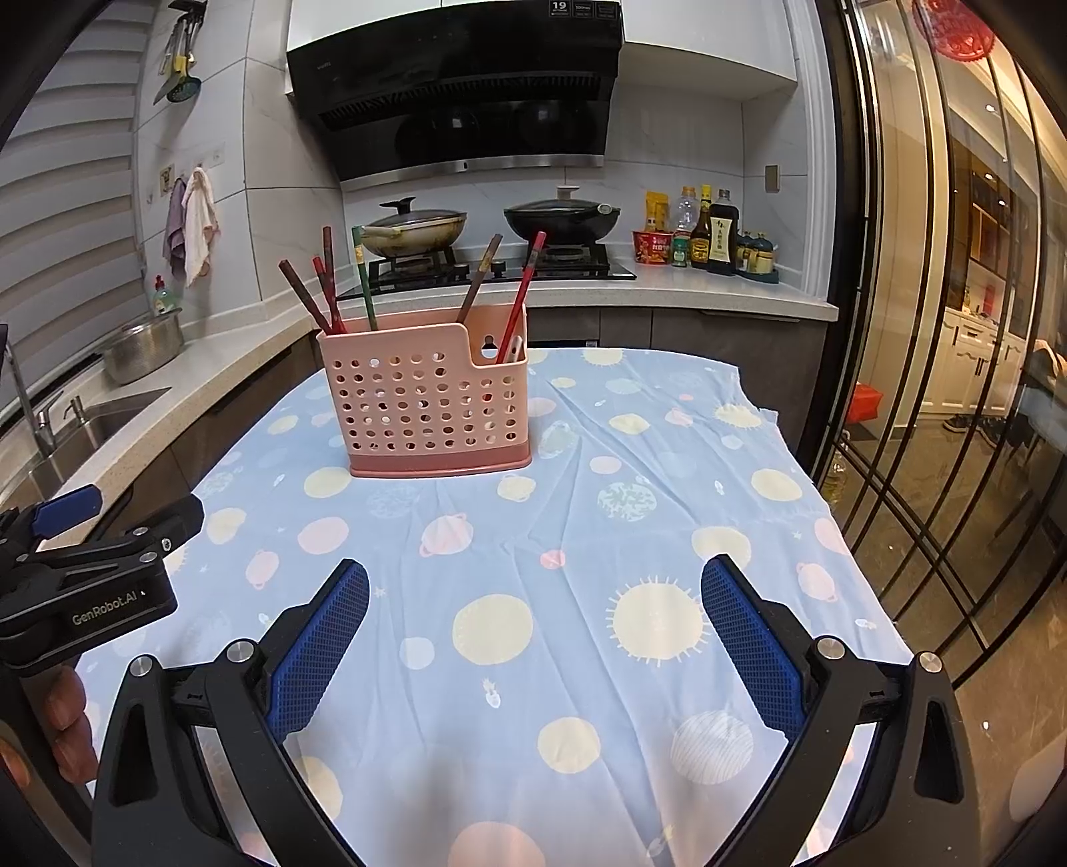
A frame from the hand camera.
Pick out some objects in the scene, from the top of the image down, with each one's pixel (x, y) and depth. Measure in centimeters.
1. dark sauce bottle: [724, 217], 98.2 cm
2. black wok with lid: [565, 220], 92.7 cm
3. stainless steel pot: [407, 232], 93.1 cm
4. dark sauce bottle: [700, 235], 109.9 cm
5. black gas stove: [593, 261], 102.1 cm
6. pink plastic basket: [417, 395], 34.7 cm

